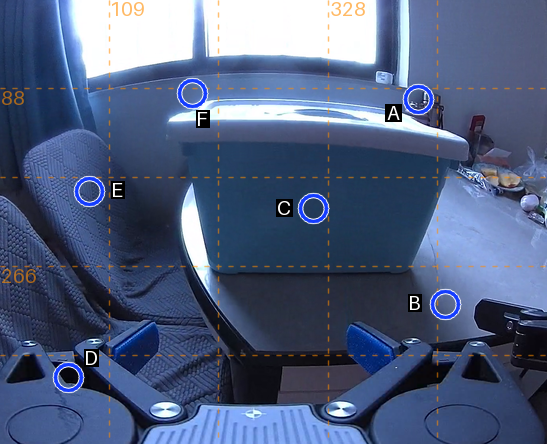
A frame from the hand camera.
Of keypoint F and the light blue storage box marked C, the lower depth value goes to the light blue storage box marked C.
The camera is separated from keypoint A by 94 cm.
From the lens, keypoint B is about 32 cm away.
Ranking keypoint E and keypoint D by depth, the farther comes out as keypoint E.
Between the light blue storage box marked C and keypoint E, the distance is 73 cm.
